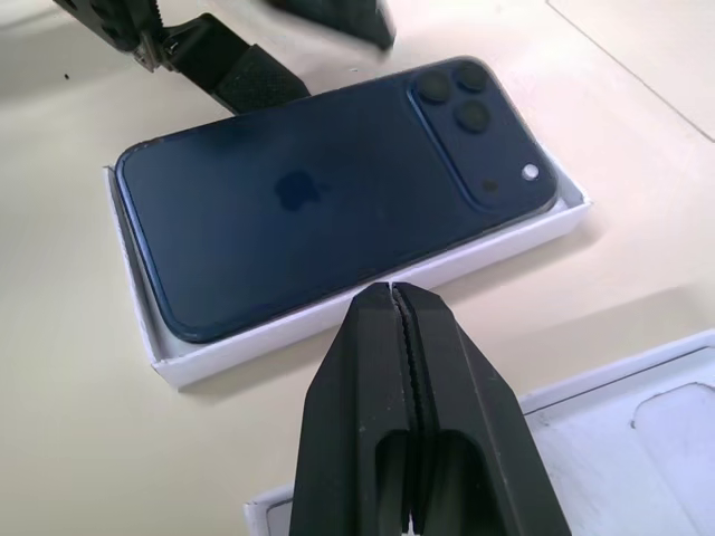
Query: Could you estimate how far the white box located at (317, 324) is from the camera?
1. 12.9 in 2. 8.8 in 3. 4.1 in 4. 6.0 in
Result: 4.
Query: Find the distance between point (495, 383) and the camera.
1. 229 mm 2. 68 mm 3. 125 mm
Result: 2.
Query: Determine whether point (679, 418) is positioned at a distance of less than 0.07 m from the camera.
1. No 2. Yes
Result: 1.
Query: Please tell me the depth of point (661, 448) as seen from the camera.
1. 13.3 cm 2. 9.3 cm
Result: 1.
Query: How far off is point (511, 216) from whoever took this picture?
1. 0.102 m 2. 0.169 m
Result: 2.
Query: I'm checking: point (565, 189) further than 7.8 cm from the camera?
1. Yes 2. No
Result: 1.
